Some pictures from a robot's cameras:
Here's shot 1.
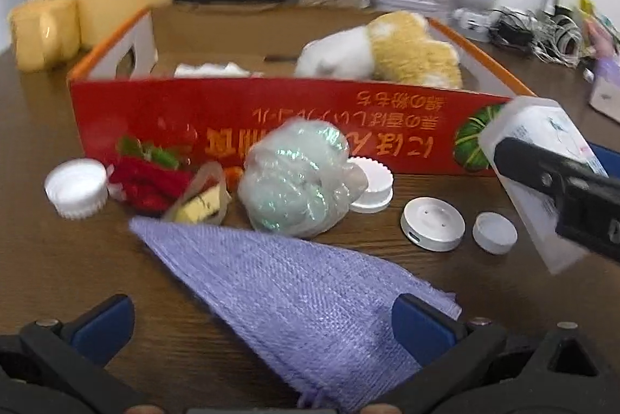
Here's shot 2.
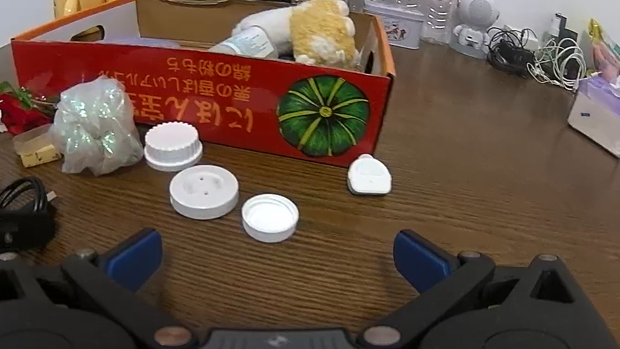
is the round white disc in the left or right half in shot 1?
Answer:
right
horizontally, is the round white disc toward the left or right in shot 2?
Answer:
left
